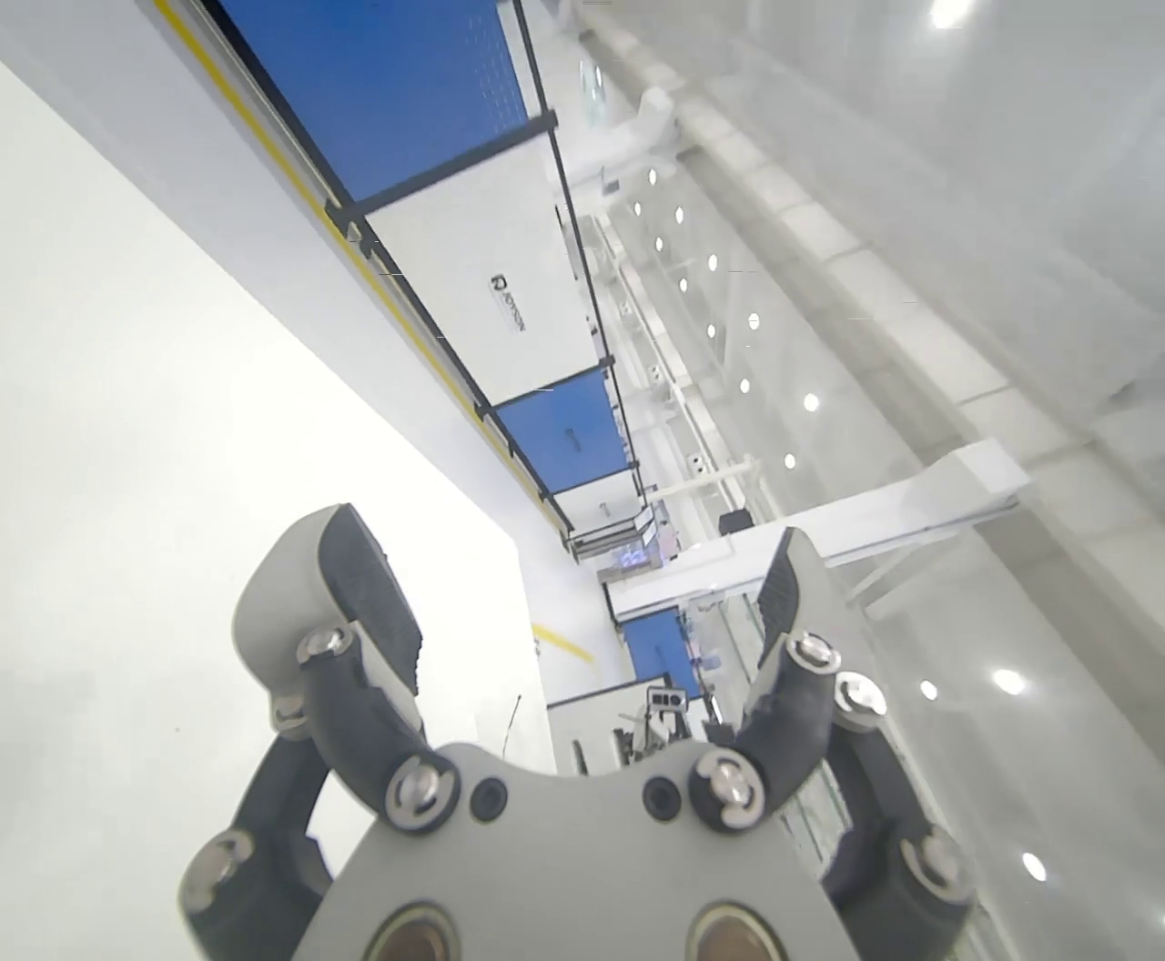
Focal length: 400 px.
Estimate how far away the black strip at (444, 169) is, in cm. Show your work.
Physical span ≈ 82.1 cm
Edges: (343, 217), (556, 117)
Apparent span = √((556 − 343)² + (217 − 117)²) = 235 px
Distance from the camera = focal length × physical span / apparent span = 400 × 82.1 / 235 = 139.7 cm
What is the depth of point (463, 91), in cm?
126.2
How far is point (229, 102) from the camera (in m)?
1.42
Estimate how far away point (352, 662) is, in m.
0.08
